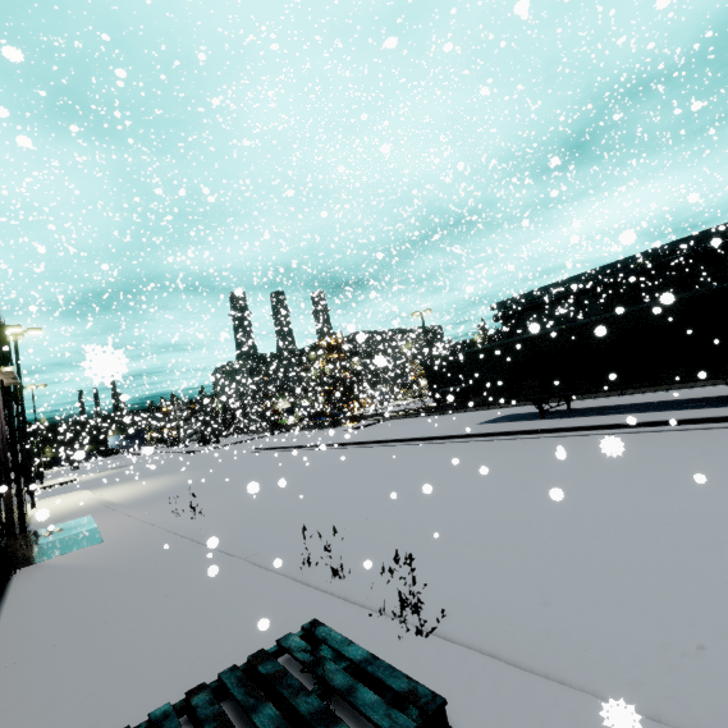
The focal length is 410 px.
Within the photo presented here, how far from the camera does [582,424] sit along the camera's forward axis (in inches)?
559

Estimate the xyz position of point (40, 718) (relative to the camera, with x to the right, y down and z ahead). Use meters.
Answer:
(-3.17, 3.47, 4.16)

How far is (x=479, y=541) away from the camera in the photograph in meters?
6.86

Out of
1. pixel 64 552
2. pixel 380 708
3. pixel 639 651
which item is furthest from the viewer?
pixel 64 552

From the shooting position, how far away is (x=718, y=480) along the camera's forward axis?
7428mm

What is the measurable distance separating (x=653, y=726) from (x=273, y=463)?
2173cm

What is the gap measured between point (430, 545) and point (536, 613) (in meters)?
2.65

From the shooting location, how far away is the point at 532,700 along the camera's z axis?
3.13m

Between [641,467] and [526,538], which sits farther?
[641,467]

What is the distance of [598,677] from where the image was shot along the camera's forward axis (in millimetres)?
3164

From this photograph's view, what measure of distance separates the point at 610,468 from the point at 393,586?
635cm

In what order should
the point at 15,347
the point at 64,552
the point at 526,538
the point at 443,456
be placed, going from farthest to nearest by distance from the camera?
the point at 15,347 > the point at 443,456 > the point at 64,552 > the point at 526,538

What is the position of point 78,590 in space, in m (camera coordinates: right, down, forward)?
(-5.23, 4.16, 7.72)

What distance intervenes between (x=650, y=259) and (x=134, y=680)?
154 ft

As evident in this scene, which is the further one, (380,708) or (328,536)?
(328,536)

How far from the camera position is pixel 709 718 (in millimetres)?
2663

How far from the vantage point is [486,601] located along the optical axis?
505 cm

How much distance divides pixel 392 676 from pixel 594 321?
15002 millimetres

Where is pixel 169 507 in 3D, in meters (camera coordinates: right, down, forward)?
(-7.45, 5.50, 15.98)

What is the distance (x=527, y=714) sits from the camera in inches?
119

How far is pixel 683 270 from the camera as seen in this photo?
120ft

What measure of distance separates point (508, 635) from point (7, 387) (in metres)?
17.8

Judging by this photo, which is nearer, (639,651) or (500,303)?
(639,651)
